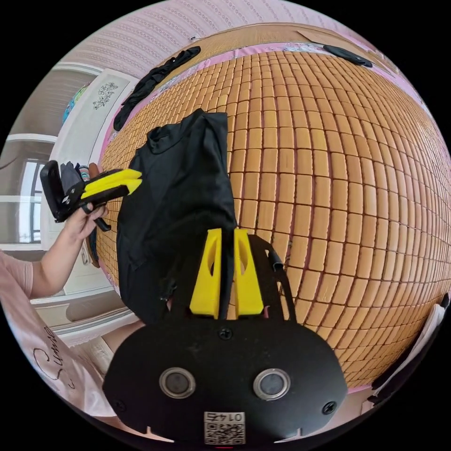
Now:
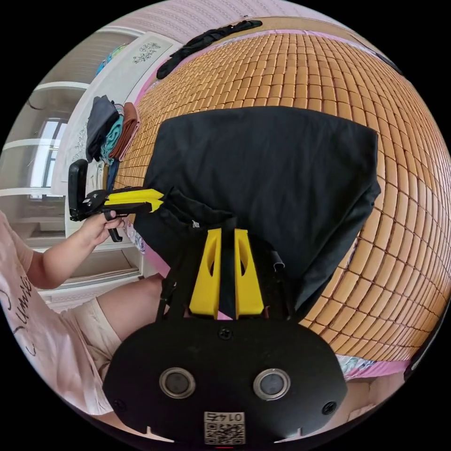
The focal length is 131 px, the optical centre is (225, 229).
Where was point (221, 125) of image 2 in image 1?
[151, 232]
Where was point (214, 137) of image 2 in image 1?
[149, 244]
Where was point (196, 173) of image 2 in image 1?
[145, 270]
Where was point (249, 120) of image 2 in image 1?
[165, 233]
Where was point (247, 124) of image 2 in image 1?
[164, 238]
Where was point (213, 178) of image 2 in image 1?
[154, 278]
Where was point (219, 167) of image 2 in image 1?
[156, 272]
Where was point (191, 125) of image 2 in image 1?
[134, 223]
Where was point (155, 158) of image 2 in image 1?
[119, 243]
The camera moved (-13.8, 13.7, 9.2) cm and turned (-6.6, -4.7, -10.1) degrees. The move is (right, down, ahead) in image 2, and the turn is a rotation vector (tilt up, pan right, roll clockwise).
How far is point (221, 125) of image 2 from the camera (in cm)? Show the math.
Same point in image 1: (151, 232)
Lens distortion: too large to triangulate
Estimated depth ≈ 19.8 cm
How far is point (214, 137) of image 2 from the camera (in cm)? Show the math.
Same point in image 1: (149, 244)
Lens distortion: too large to triangulate
Estimated depth ≈ 20.3 cm
